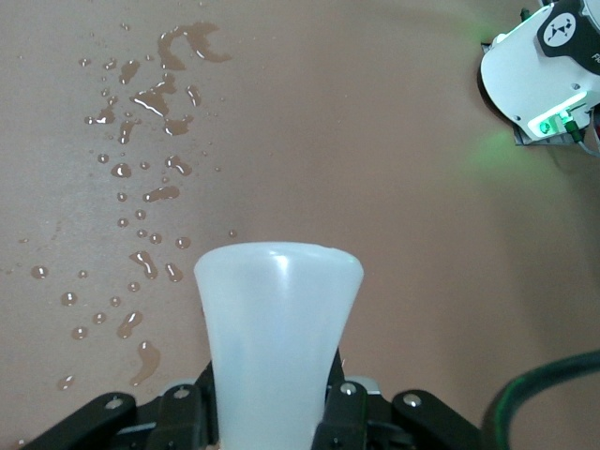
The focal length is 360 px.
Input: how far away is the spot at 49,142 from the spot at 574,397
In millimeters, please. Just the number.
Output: 639
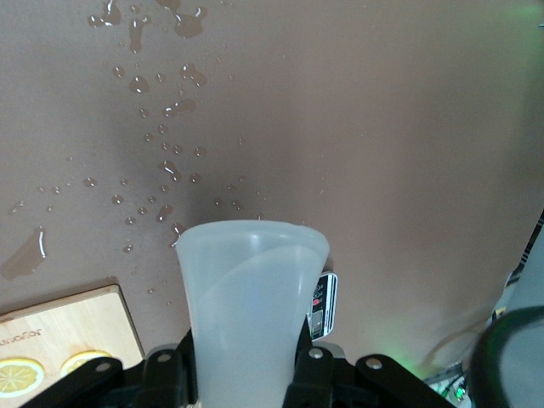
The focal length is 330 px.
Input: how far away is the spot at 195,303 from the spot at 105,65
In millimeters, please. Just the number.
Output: 257
